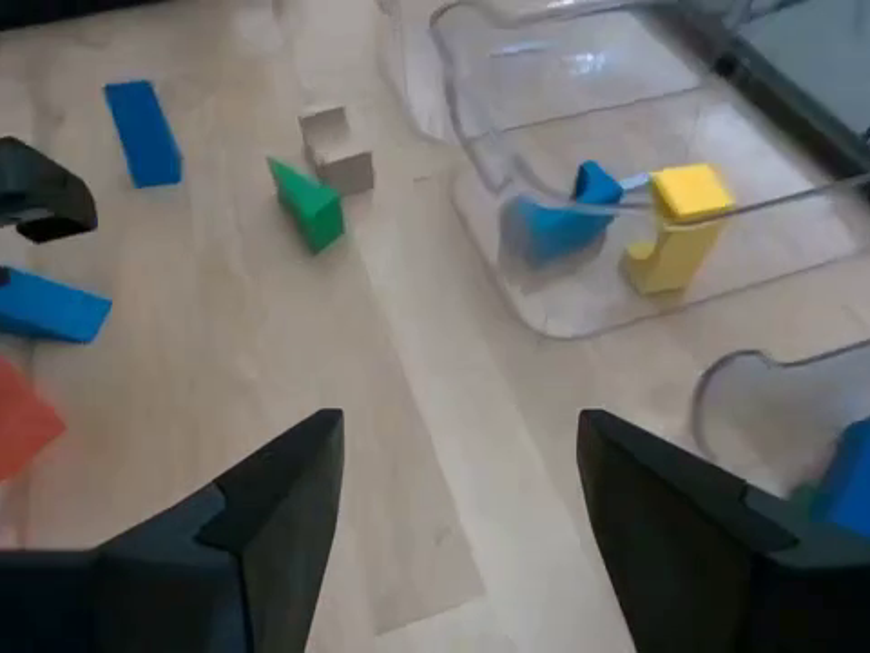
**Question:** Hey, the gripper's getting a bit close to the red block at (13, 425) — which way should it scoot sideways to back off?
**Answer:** right

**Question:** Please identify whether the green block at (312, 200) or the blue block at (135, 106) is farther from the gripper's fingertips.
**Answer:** the blue block

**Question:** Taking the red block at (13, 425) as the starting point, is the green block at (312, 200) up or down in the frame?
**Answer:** up

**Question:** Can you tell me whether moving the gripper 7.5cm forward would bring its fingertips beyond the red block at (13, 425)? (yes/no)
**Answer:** no

